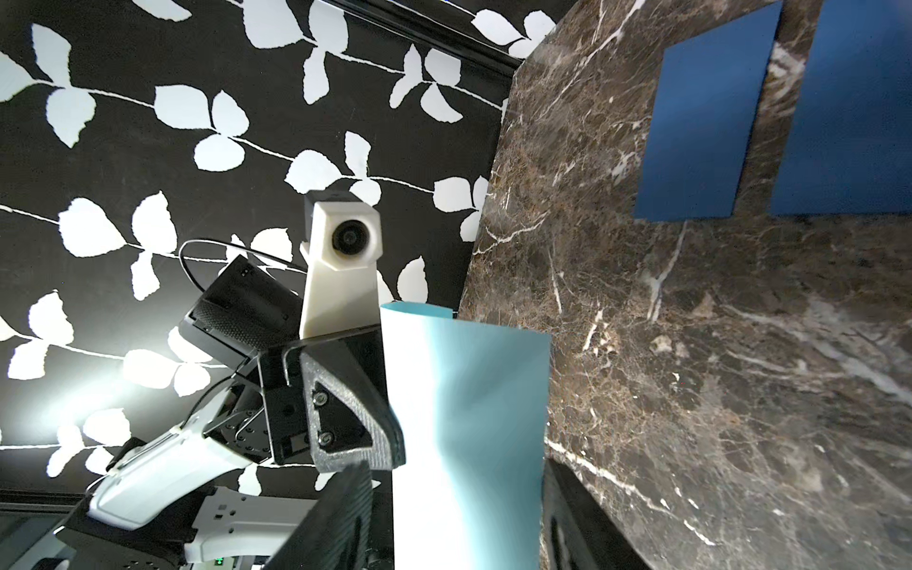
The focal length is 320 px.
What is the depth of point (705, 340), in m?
0.20
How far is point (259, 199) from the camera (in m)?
0.63
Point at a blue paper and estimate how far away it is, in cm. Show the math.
Position in the image: (714, 68)
Edge pixels: (656, 97), (753, 120)
Span in the image = √((753 − 656)² + (120 − 97)²) = 100 px
Real span ≈ 6.3 cm
Distance from the camera = focal length × real span ÷ span in the image = 320 × 6.3 ÷ 100 = 20.2 cm
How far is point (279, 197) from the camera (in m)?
0.64
